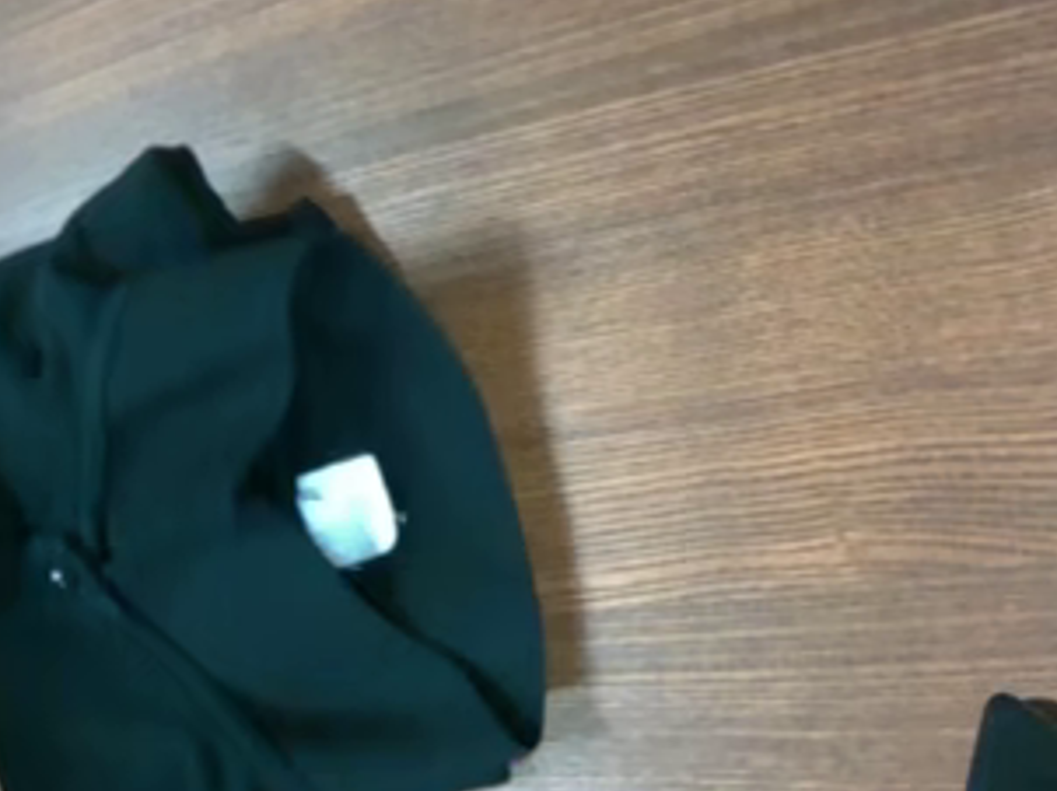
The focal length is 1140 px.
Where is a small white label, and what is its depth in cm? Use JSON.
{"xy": [348, 512], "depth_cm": 35.1}
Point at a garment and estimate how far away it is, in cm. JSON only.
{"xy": [246, 694], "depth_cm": 34.3}
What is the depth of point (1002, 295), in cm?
30.2
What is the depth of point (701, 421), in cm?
33.3
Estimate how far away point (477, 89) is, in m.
0.365
